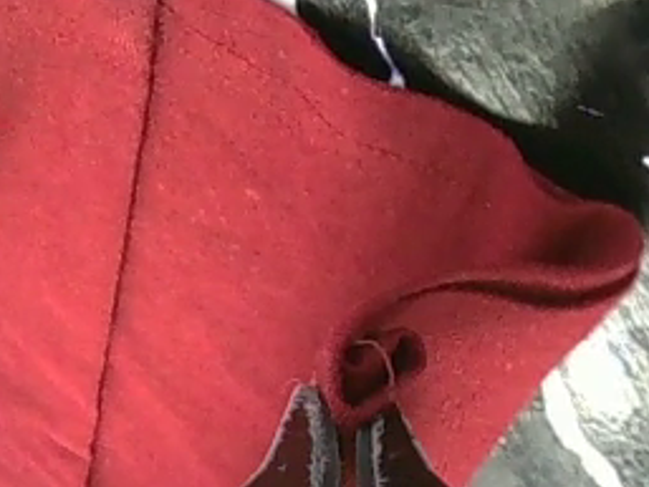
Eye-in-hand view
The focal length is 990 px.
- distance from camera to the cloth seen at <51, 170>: 0.233 m
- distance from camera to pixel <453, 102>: 0.169 m
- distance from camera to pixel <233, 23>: 0.182 m
